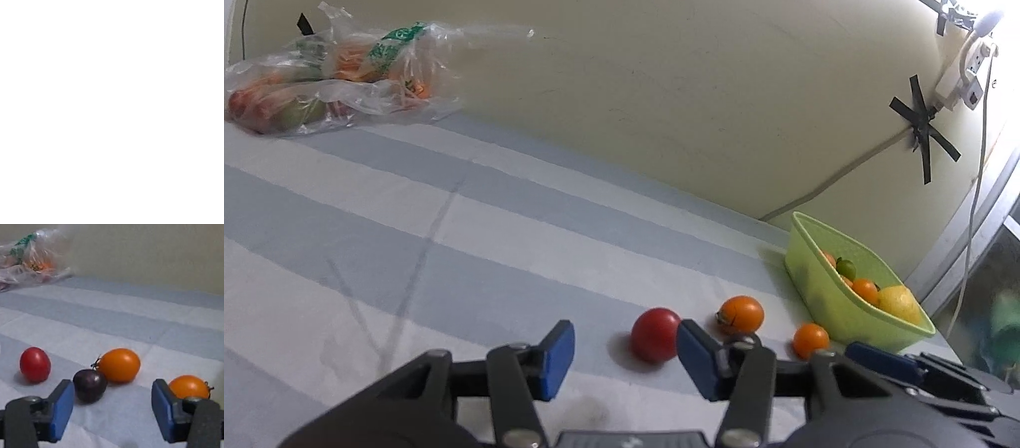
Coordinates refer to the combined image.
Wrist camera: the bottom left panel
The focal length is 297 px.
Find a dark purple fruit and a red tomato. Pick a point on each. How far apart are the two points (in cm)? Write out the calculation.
Dark purple fruit: pixel (90, 385), depth: about 22.5 cm
Red tomato: pixel (35, 364), depth: about 25.7 cm
Offset in the image plane: about 5.3 cm
Depth offset = 25.7 - 22.5 = 3.2 cm
Distance = sqrt(offset in the image plane^2 + depth offset^2) = sqrt(5.3^2 + 3.2^2) = 6.2 cm
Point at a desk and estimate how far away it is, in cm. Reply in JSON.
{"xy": [157, 316], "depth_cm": 37.1}
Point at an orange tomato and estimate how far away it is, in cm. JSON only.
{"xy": [119, 366], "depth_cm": 24.4}
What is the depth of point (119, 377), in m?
0.25
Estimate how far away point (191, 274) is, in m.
0.45
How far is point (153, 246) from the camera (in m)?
0.47
